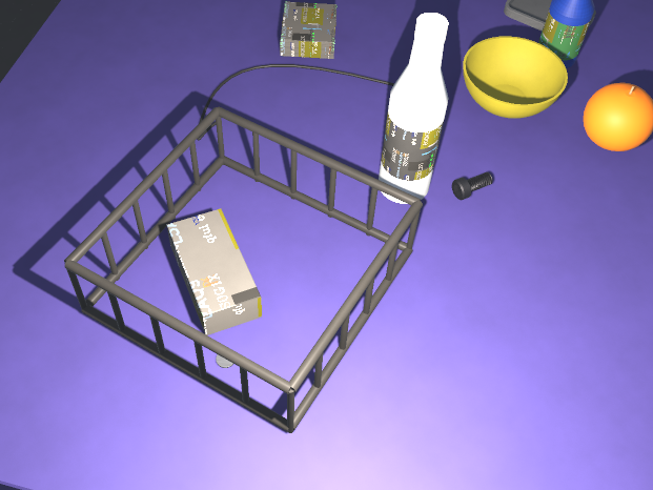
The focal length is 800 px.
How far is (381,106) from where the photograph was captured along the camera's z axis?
1.021 m

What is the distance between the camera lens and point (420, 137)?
839 mm

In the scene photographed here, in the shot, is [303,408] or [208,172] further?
[208,172]

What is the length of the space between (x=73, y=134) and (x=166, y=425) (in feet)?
1.332

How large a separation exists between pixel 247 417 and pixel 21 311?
26.3cm

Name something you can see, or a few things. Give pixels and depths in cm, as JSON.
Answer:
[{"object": "bolt", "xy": [470, 185], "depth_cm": 92.3}, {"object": "box", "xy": [215, 271], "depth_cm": 81.1}]

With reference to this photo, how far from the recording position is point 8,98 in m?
1.003

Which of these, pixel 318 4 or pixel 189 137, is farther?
pixel 318 4

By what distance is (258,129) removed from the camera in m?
0.865

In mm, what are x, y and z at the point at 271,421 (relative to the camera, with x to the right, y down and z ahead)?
(-51, 165, 750)

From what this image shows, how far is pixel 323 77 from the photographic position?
1050mm

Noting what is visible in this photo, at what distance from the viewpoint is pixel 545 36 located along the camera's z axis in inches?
41.58

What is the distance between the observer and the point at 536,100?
3.373 feet

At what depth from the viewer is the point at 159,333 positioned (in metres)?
0.755

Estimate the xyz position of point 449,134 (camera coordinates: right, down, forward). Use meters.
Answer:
(0.152, -0.137, 0.996)

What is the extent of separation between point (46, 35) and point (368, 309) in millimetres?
604

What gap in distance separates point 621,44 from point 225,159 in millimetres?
579

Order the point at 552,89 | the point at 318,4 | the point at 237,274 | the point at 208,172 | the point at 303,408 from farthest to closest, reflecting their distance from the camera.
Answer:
1. the point at 318,4
2. the point at 552,89
3. the point at 208,172
4. the point at 237,274
5. the point at 303,408
